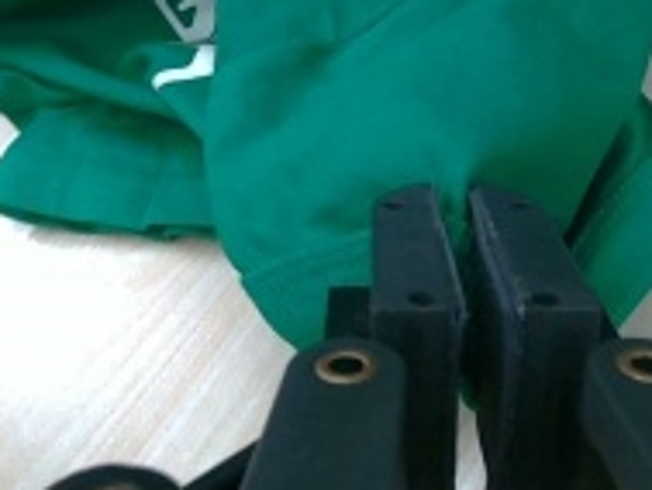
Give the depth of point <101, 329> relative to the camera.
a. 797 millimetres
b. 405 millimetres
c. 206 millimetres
c
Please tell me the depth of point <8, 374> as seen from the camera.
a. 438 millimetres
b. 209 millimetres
b
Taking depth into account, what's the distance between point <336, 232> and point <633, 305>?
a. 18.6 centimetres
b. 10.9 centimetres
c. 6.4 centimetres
c
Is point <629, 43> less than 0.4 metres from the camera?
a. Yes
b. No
a
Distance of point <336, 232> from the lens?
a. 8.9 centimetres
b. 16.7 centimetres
b
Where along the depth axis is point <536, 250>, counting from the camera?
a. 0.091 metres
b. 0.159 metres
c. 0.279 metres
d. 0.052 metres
a
